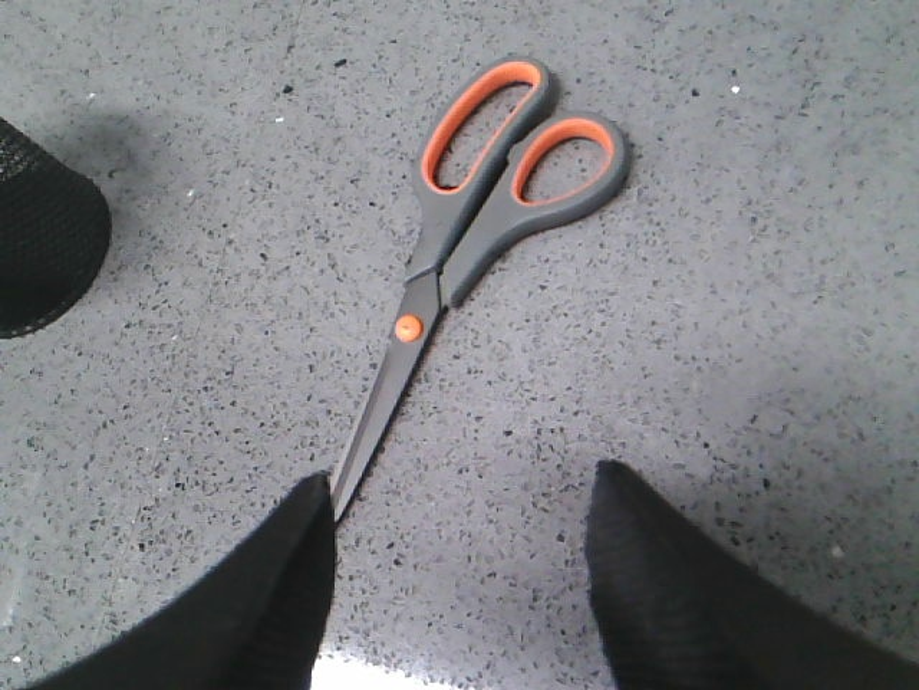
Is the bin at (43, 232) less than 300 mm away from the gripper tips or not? yes
